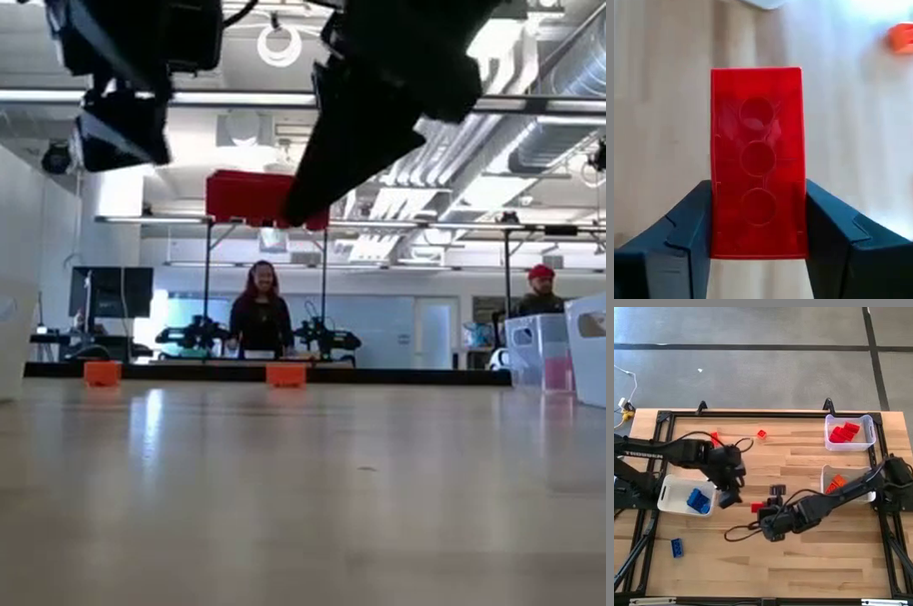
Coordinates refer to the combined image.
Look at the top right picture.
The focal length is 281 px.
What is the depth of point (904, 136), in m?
0.348
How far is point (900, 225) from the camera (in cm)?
31.1
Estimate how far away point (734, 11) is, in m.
0.269
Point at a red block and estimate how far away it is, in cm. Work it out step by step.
Pixel: (756, 161)
Endpoints: (756, 68), (759, 259)
Size in the image = sqrt((759 - 756)**2 + (259 - 68)**2) = 191 px
Physical size ~ 6.4 cm
Distance = focal length * physical size / size in the image = 281 * 6.4 / 191 = 9.4 cm
